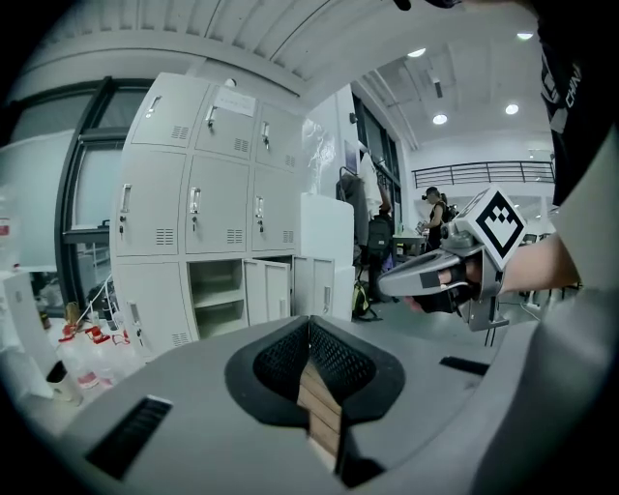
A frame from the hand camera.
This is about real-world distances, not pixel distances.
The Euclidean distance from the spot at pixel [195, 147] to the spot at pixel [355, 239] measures 144.3 centimetres.
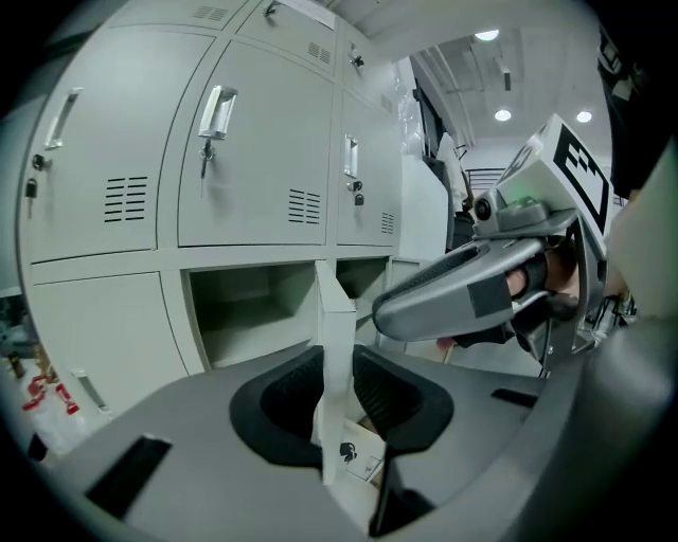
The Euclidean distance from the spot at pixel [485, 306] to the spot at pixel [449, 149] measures 170.3 centimetres.
